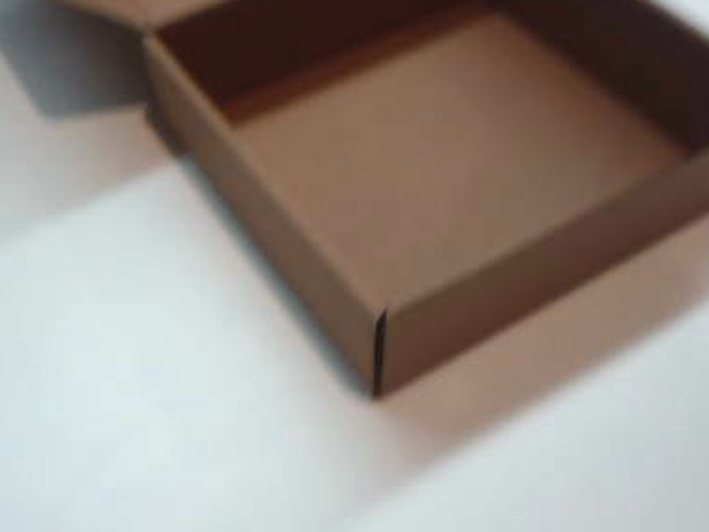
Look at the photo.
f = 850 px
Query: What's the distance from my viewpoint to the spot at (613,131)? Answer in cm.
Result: 42.8 cm
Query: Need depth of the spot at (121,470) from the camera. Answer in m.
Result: 0.319 m
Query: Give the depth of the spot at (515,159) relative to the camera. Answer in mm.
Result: 417 mm
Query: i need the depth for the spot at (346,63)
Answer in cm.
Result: 45.7 cm
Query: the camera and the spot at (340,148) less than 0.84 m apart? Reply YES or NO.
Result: YES
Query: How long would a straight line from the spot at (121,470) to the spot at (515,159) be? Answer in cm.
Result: 23.1 cm
